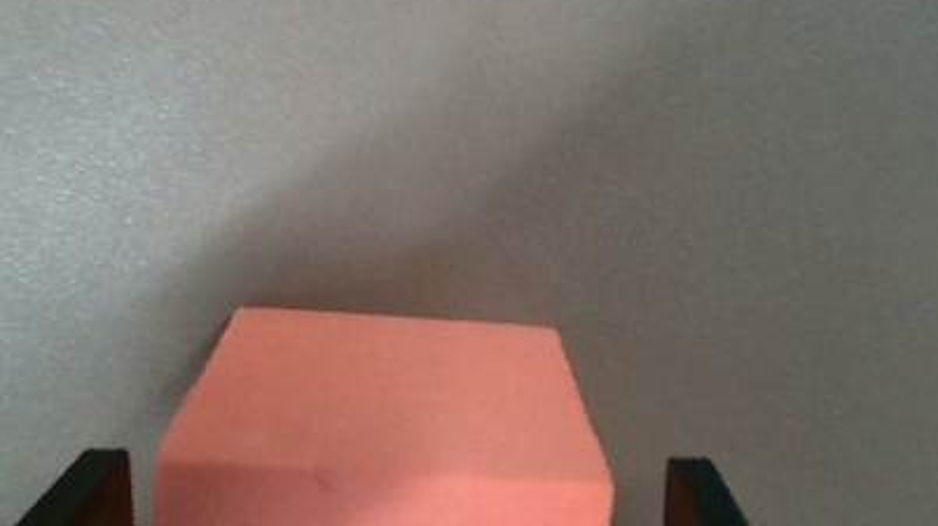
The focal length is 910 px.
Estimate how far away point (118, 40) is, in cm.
16.6
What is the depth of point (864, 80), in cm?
17.2
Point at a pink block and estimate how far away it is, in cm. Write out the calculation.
Location: (384, 496)
Endpoints: (156, 508), (607, 525)
Apparent size = √((607 - 156)² + (525 - 508)²) = 451 px
Actual size ≈ 6.0 cm
Distance = focal length × actual size / apparent size = 910 × 6.0 / 451 = 12.1 cm
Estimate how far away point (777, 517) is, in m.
0.19
